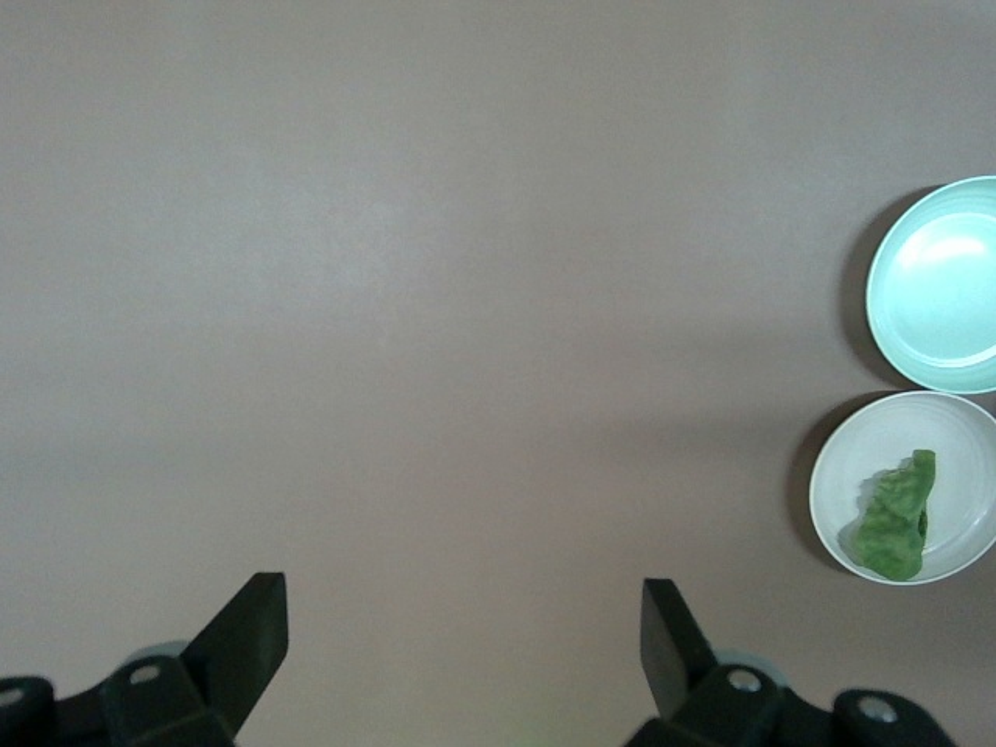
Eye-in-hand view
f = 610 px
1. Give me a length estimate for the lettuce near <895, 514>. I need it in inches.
Roughly 4.4 in
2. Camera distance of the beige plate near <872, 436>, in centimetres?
Roughly 59.7 cm
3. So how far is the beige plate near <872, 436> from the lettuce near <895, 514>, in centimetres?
Roughly 7.7 cm
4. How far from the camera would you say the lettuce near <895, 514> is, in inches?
Roughly 22.6 in
